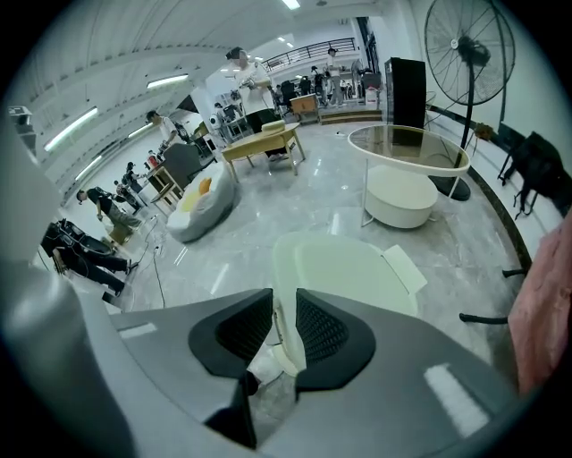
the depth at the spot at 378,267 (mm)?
194 mm
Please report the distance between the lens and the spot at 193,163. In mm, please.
1324 mm
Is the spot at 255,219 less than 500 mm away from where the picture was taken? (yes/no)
No
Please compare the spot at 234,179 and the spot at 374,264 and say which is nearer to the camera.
The spot at 374,264
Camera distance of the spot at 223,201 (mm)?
1146 mm
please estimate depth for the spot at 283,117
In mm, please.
3806 mm
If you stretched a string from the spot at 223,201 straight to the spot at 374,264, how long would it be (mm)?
1218 mm
